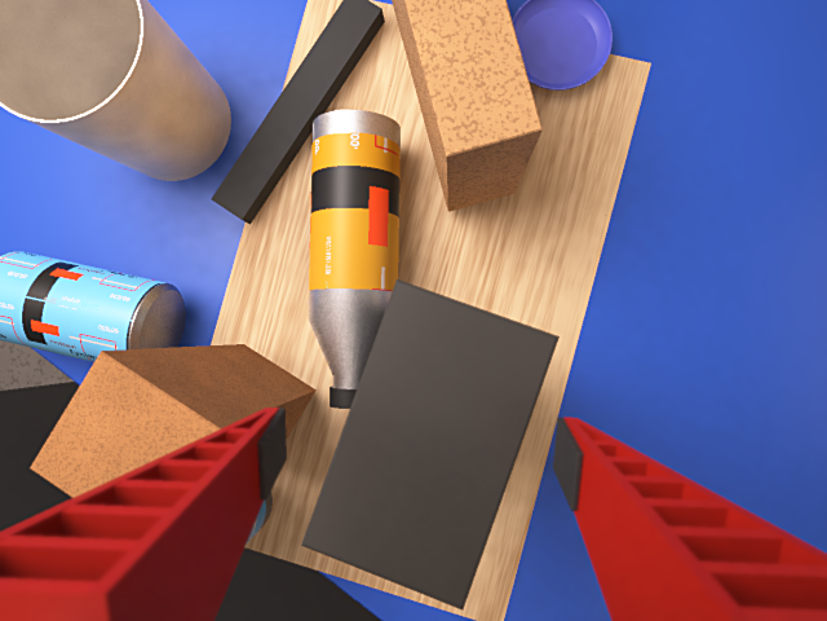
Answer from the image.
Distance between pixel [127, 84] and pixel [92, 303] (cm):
14
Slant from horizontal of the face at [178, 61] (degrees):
88
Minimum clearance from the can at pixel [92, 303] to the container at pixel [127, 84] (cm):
8
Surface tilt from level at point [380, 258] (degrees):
45
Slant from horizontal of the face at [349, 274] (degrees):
5
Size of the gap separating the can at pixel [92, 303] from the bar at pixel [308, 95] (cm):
7
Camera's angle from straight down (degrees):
5
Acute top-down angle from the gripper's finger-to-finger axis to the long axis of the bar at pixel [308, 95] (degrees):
58
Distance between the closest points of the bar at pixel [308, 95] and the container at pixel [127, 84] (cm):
2
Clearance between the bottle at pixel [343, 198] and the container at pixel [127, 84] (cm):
7
